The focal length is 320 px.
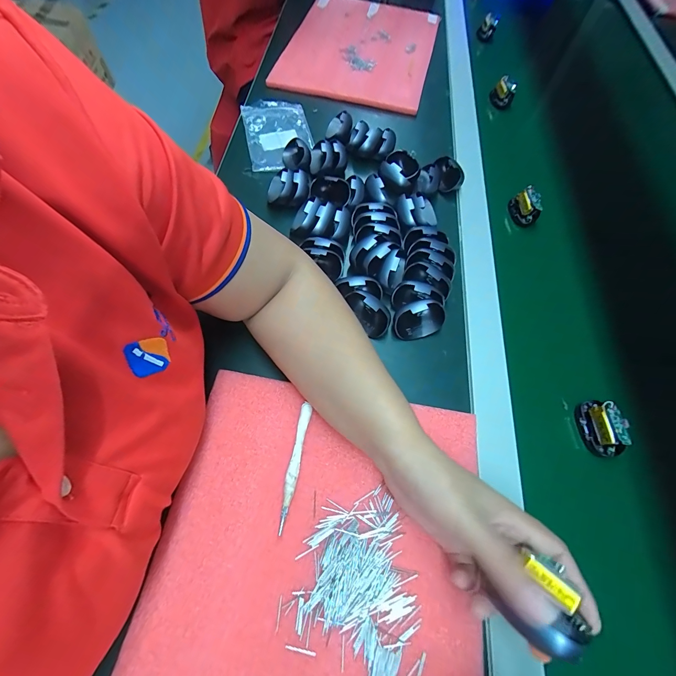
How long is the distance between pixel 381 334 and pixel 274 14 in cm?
84.7

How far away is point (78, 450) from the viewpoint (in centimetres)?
17.5

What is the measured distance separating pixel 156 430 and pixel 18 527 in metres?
0.073

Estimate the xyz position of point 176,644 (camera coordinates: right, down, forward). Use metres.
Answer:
(-0.118, 0.224, 0.236)

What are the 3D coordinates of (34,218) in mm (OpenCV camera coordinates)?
(-131, -52, 140)

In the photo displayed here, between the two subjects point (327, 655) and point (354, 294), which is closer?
point (327, 655)

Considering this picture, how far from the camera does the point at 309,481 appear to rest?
0.942 ft

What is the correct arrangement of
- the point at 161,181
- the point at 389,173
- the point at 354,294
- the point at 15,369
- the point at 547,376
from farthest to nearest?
1. the point at 547,376
2. the point at 389,173
3. the point at 354,294
4. the point at 161,181
5. the point at 15,369

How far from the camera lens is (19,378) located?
0.138 meters

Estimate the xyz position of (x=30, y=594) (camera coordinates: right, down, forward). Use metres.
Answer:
(-0.143, 0.119, 0.149)

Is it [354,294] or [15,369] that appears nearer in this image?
[15,369]

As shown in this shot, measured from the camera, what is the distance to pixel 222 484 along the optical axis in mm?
283

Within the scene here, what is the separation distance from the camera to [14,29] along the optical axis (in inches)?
5.29

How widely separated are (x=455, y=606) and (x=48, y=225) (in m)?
0.360

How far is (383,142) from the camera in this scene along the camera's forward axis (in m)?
0.482

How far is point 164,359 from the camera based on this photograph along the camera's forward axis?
0.697 feet

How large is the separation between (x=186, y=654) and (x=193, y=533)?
0.250 feet

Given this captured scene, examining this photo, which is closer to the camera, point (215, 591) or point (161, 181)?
point (161, 181)

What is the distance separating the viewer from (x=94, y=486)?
0.181 meters

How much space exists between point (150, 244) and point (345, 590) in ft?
0.932

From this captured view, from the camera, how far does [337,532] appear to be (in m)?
0.270

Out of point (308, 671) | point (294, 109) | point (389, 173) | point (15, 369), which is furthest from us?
point (294, 109)

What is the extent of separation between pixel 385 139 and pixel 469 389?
1.250ft
